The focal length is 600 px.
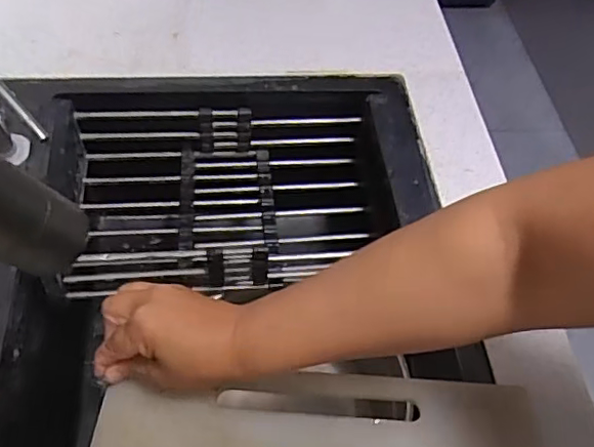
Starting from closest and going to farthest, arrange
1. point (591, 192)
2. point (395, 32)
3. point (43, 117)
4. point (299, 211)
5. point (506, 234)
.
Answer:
1. point (591, 192)
2. point (506, 234)
3. point (43, 117)
4. point (299, 211)
5. point (395, 32)

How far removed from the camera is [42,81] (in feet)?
2.12

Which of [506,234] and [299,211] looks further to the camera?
[299,211]

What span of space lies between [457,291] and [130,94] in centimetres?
43.6

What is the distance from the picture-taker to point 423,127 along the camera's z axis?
646 millimetres

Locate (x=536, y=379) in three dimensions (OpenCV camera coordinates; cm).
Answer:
(19.1, 12.5, 48.1)

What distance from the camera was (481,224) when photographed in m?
0.34

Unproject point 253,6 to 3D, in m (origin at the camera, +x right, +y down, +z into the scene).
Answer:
(-0.055, -0.274, 0.759)

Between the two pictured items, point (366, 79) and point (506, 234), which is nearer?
point (506, 234)

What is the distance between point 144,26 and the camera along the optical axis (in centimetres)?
70.1

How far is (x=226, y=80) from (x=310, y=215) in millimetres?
176

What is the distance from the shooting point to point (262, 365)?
40.4 cm

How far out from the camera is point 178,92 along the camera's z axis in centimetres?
65.2

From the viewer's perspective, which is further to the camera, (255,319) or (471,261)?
(255,319)

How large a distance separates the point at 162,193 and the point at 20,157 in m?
0.15

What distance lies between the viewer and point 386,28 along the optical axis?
0.74 metres

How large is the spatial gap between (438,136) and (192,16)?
0.33 metres

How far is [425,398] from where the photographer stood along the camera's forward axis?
0.45 meters

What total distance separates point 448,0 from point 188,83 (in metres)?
1.42

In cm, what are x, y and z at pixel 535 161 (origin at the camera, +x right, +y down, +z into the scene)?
(66.3, -17.3, 167.2)

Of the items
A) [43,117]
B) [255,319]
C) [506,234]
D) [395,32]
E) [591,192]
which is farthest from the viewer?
[395,32]

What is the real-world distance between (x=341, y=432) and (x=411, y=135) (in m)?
0.33

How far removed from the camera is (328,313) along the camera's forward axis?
0.38 meters
